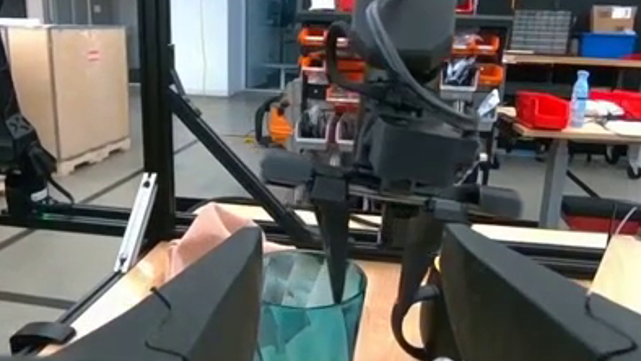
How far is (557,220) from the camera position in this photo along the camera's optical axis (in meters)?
2.716

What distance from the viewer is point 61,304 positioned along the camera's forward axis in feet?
7.606

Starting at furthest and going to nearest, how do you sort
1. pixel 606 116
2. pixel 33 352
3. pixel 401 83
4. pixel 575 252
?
pixel 606 116 > pixel 575 252 > pixel 33 352 > pixel 401 83

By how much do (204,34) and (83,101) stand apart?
6.370 feet

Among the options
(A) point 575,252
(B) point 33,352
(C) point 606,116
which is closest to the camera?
(B) point 33,352

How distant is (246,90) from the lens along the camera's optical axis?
551.7cm

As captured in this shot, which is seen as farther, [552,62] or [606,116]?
[552,62]

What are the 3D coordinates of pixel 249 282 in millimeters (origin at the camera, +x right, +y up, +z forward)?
(-12, -17, 87)

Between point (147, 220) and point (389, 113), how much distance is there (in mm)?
543

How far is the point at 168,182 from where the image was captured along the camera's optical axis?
0.786 m

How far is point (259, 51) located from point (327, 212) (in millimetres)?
5286

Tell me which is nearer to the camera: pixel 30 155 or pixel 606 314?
pixel 606 314

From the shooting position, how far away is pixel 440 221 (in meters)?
0.372

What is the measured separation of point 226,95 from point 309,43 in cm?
326.9

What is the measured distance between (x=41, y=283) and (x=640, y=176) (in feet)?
12.906

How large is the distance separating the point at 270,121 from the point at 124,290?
407.8cm

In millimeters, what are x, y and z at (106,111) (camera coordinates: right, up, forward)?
(-1675, 540, 4028)

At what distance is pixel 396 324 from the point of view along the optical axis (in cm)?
46.2

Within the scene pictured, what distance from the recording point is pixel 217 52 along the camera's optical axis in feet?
17.771

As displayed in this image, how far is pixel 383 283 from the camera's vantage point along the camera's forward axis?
0.695 metres

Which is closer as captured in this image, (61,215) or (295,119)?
(61,215)

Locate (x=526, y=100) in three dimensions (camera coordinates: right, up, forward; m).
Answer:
(0.891, 0.351, 2.305)

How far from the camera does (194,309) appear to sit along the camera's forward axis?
0.225 feet
